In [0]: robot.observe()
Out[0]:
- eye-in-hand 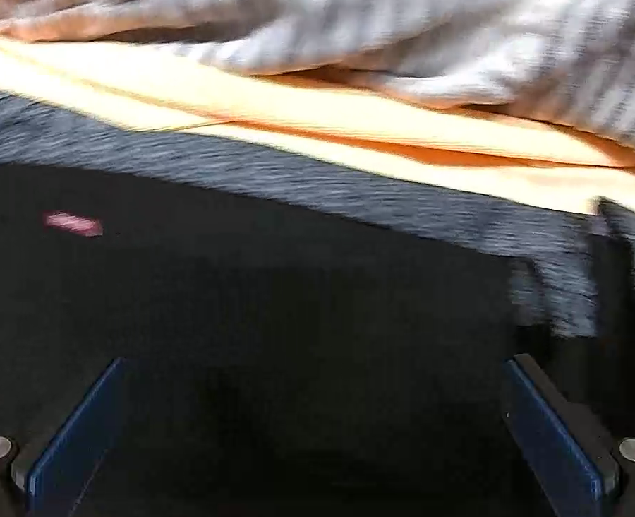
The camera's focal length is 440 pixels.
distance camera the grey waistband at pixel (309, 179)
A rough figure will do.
22 cm.

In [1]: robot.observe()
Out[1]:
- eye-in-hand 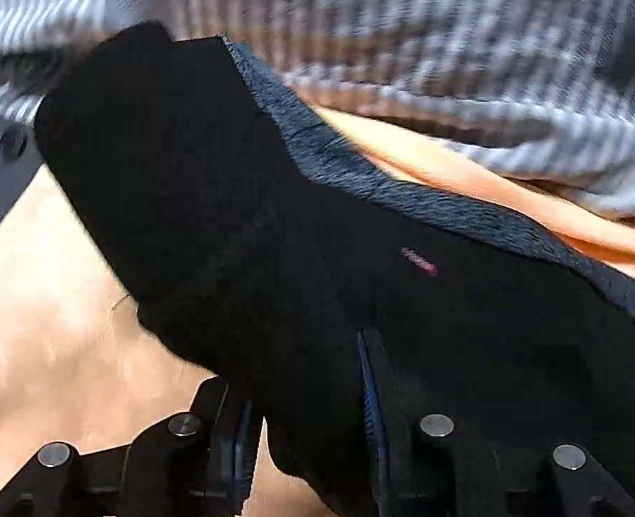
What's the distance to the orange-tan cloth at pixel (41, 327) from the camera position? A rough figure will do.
19 cm.

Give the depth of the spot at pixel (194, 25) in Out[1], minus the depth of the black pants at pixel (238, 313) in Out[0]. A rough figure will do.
8 cm.

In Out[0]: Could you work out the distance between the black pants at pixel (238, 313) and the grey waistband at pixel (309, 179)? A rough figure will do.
8 cm.

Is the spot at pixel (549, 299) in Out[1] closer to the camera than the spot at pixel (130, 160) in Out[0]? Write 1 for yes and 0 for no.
0

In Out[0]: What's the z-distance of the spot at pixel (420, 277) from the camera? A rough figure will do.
21 cm.

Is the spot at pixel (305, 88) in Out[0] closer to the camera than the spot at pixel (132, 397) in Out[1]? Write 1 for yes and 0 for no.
0

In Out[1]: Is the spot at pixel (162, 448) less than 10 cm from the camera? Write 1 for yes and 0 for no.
1

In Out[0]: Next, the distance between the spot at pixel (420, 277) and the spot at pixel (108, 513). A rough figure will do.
18 cm.

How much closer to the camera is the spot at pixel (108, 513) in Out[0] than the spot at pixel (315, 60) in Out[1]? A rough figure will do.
13 cm.

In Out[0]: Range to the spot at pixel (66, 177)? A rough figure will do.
19 cm.

